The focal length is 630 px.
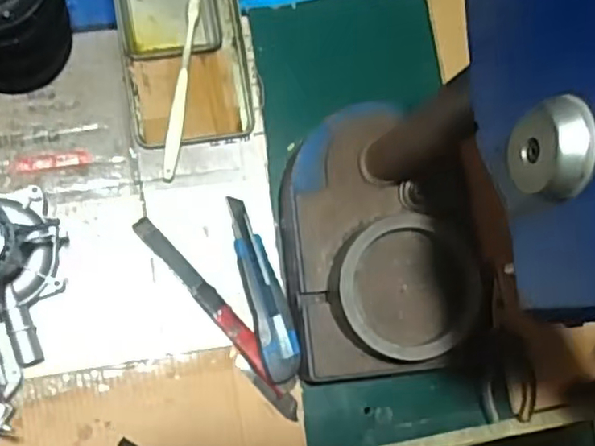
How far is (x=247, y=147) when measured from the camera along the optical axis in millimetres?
630

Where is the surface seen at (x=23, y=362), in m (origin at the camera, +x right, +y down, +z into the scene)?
(-0.241, 0.122, 0.518)

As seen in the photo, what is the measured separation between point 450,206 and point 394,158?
2.71 inches

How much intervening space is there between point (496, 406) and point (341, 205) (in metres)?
0.26

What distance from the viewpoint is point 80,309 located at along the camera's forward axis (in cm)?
56.8

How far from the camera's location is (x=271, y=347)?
0.57m

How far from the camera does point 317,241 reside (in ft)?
1.93

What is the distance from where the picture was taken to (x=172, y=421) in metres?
0.56

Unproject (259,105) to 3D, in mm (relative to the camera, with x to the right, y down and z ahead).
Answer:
(-39, -114, 637)

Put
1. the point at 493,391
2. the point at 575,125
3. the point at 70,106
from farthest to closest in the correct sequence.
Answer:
the point at 493,391 > the point at 70,106 > the point at 575,125

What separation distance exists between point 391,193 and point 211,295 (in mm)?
193

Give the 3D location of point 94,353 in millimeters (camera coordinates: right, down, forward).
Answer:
(-190, 122, 562)

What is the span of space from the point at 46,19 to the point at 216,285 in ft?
0.89

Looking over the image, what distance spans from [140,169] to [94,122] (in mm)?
63

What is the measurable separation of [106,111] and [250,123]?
14.1 cm

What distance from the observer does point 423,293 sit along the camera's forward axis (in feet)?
1.92

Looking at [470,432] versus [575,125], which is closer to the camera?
[575,125]

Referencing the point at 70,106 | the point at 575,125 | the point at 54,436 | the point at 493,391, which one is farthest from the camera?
the point at 493,391

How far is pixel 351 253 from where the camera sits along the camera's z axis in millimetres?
557

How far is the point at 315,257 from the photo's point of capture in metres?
0.58

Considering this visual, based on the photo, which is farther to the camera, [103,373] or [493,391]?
[493,391]

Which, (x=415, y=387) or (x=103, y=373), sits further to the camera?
(x=415, y=387)

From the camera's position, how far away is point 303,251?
0.58 meters
